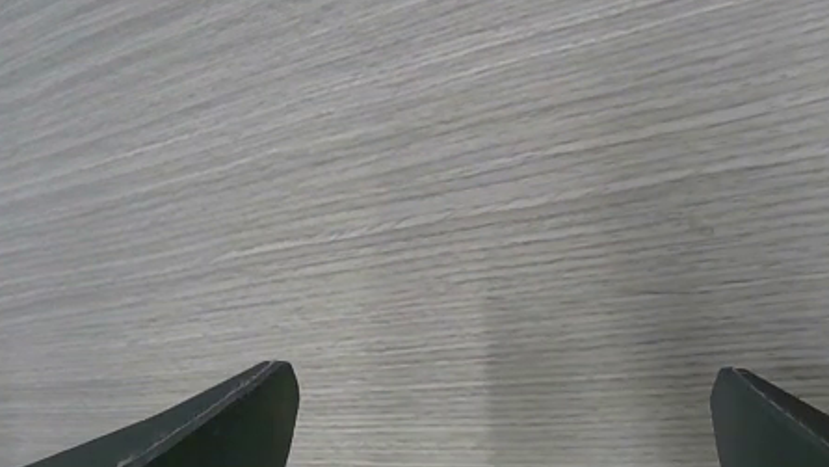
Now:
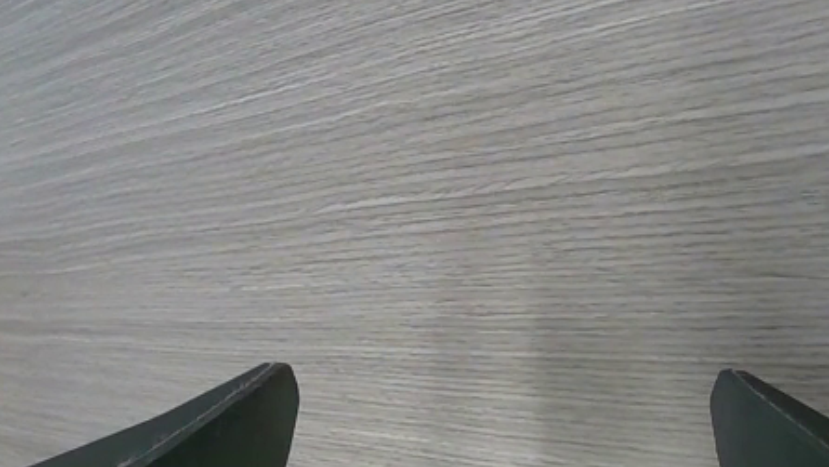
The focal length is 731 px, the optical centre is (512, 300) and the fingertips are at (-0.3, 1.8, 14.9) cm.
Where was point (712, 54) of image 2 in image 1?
[579, 92]
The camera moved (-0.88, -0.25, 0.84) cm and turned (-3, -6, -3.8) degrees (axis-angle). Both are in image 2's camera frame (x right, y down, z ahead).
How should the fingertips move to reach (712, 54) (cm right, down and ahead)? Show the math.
Same point in image 1: (579, 92)
Lens distortion: small
With the camera's turn undone = (579, 92) rotated by (3, 6, 3.8) degrees = (674, 54)
Disparity in x = 674 - 712 = -38 px
Pixels from centre = 674 - 512 = 162 px
Depth = (focal length · move right - pixels from centre · move ahead) / disparity = (731 · (-0.88) - 162 · 0.84) / (-38) = (-643.28 - 136.08) / (-38) = -779.36 / (-38) = 20.5 cm
Right of the camera = (x - centre x) · depth / focal length = (712 - 512) · 20.5 / 731 = 5.6 cm
Down from the camera = (y - centre y) · depth / focal length = (54 - 300) · 20.5 / 731 = -6.9 cm
Offset = (right, down, depth) - fingertips = (5.6, -6.9, 20.5) - (-0.3, 1.8, 14.9) = (5.9, -8.7, 5.6) cm
Is that point where the fingertips would close? no
